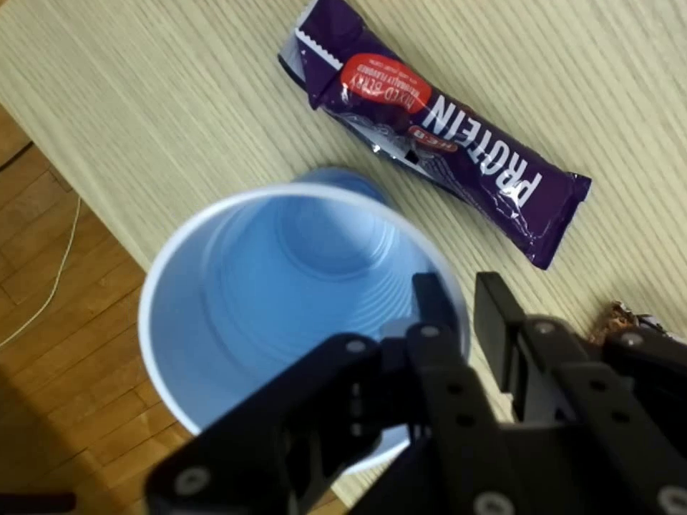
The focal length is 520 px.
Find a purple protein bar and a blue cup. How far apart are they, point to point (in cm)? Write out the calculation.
Purple protein bar: at (417, 126), depth: about 20.9 cm
Blue cup: at (283, 270), depth: about 24.8 cm
Difference across the image: about 8.3 cm
Depth difference = 24.8 - 20.9 = 3.9 cm
Distance = sqrt(difference across the image^2 + depth difference^2) = sqrt(8.3^2 + 3.9^2) = 9.2 cm
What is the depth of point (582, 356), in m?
0.114
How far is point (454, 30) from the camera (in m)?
0.232
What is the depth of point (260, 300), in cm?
22.6
